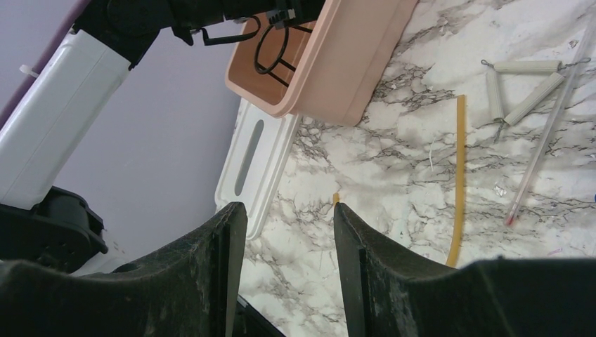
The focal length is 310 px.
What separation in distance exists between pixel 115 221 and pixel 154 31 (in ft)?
1.710

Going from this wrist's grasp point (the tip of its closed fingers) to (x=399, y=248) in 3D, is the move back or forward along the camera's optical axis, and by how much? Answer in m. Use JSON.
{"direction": "back", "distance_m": 0.061}

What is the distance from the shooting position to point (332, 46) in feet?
1.133

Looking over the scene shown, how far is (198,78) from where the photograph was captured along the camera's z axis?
2.479 feet

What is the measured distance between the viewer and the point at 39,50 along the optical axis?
0.570 m

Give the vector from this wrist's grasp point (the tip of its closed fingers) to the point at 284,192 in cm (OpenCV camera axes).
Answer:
(-2.3, 2.2, 40.8)

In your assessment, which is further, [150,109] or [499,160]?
[150,109]

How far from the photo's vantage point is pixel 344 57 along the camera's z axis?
1.200 ft

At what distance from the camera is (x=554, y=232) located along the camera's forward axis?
0.255 m

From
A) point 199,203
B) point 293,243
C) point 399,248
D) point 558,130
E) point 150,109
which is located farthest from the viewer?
point 199,203

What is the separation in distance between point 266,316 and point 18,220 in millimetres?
380

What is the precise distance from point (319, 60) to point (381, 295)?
319 millimetres

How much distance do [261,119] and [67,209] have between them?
38.7 centimetres

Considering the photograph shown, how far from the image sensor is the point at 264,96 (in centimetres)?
50.2

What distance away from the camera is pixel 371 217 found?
1.313 ft

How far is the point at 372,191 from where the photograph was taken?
0.407 metres

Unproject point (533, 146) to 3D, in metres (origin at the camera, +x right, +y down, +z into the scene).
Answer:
(0.216, -0.022, 0.278)

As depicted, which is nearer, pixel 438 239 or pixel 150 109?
pixel 438 239

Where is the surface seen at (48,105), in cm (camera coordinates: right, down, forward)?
(-23.3, -6.0, 27.9)

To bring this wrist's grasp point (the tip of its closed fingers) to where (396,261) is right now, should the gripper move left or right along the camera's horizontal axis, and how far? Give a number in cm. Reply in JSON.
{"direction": "right", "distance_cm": 2.9}

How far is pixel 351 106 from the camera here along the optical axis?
16.36 inches

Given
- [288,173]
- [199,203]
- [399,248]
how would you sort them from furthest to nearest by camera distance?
1. [199,203]
2. [288,173]
3. [399,248]

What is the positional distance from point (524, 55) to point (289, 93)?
0.787ft

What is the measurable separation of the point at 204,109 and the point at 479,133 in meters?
0.636

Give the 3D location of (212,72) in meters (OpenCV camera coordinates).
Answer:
(-0.222, -0.250, 0.776)

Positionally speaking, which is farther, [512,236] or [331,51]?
[331,51]

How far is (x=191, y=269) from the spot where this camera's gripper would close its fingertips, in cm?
7.7
